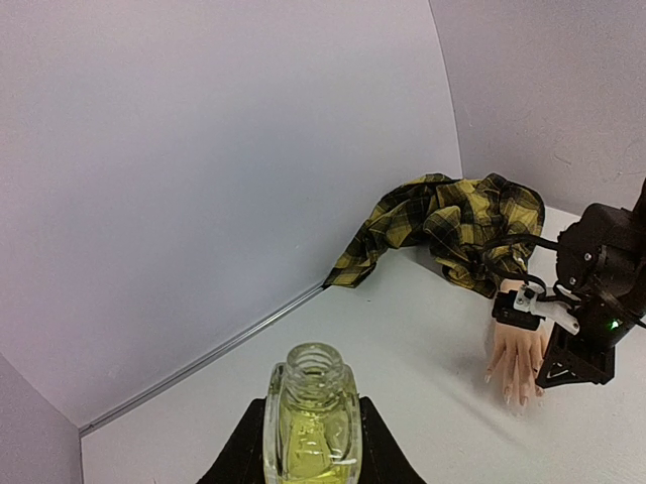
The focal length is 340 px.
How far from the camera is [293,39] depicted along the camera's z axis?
556 mm

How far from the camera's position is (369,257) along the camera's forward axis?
2.321 ft

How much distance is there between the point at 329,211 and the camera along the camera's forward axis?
0.709 m

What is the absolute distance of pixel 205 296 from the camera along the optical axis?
24.39 inches

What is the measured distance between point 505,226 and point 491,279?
14.1cm

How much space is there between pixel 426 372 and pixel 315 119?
0.483m

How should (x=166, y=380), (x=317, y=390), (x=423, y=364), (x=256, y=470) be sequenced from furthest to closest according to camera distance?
(x=166, y=380) → (x=423, y=364) → (x=317, y=390) → (x=256, y=470)

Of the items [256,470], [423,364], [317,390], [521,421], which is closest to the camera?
[256,470]

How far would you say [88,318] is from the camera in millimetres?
508

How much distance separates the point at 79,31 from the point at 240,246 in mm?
471

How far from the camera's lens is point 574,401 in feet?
1.047

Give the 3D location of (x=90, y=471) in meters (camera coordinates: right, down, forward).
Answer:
(-0.402, 0.423, 0.425)

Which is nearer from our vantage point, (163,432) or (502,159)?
(163,432)

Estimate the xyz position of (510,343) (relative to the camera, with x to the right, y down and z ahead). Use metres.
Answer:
(0.265, 0.145, 0.397)

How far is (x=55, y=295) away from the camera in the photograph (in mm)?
466

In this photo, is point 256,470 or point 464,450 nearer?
point 256,470

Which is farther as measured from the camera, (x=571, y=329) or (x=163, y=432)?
(x=163, y=432)

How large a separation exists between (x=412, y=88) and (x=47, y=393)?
1028 millimetres

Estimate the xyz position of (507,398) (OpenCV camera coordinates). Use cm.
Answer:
(24.0, 20.2, 34.9)

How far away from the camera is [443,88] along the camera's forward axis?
2.565ft

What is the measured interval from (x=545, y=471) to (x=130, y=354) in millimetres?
687

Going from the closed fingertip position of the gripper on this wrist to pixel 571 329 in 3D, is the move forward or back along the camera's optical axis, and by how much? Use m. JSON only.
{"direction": "forward", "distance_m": 0.161}

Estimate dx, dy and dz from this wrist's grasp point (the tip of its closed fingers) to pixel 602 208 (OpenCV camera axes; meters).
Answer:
(0.219, -0.073, 0.104)

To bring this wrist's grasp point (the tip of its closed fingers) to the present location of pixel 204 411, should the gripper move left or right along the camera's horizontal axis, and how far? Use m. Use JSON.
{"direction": "left", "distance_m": 0.185}

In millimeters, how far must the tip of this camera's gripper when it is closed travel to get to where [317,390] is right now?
18

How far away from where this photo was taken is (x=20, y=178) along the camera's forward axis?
0.391 meters

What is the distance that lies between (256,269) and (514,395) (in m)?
0.497
